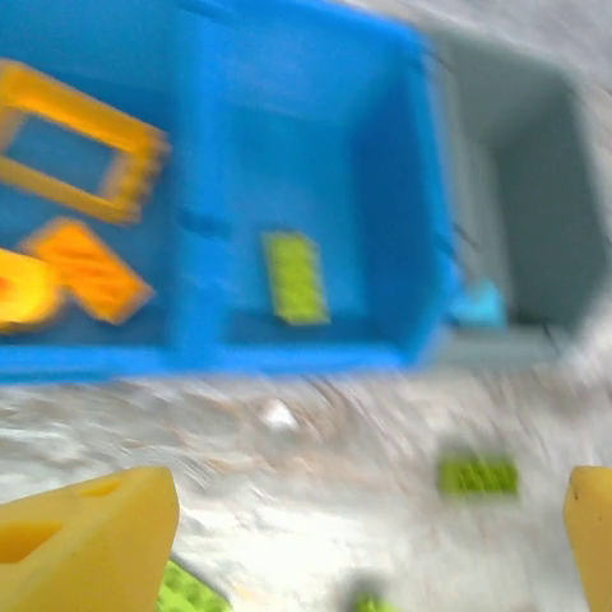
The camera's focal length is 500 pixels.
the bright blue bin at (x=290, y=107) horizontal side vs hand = Left.
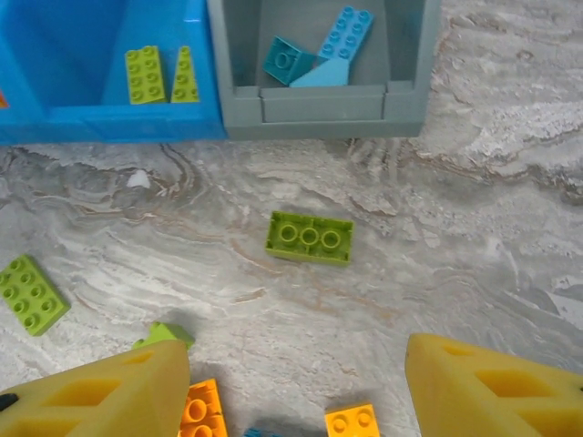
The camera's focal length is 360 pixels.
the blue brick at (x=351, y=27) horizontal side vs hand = Right.
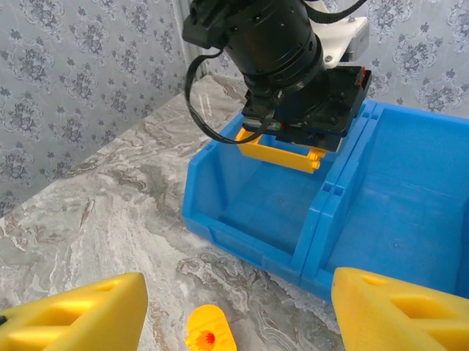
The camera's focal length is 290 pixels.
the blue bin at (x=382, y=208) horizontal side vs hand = Right.
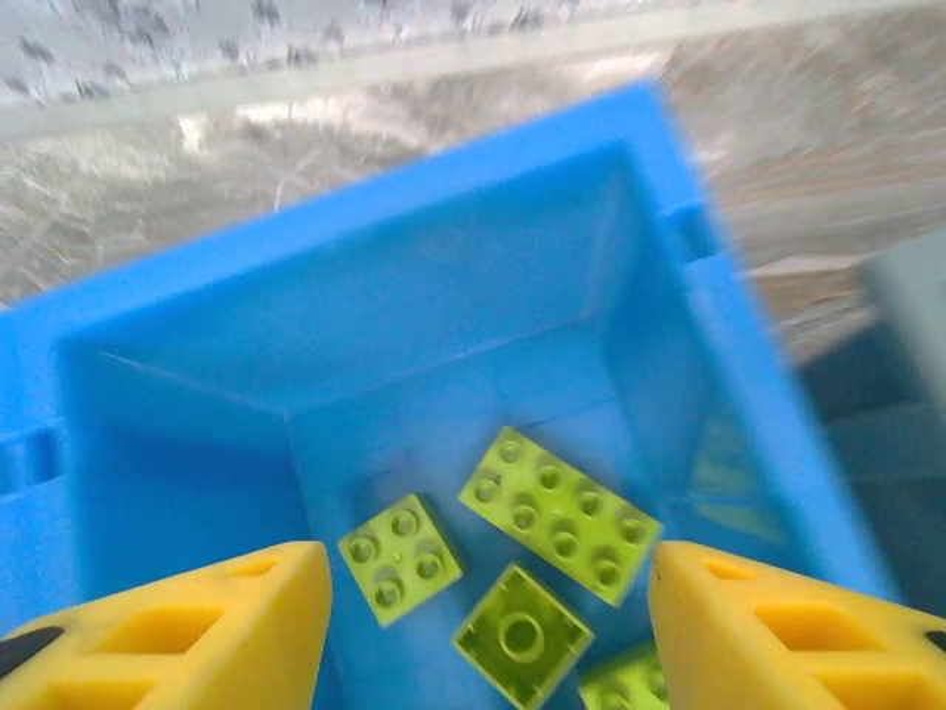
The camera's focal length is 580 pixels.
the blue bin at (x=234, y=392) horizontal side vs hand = Left.
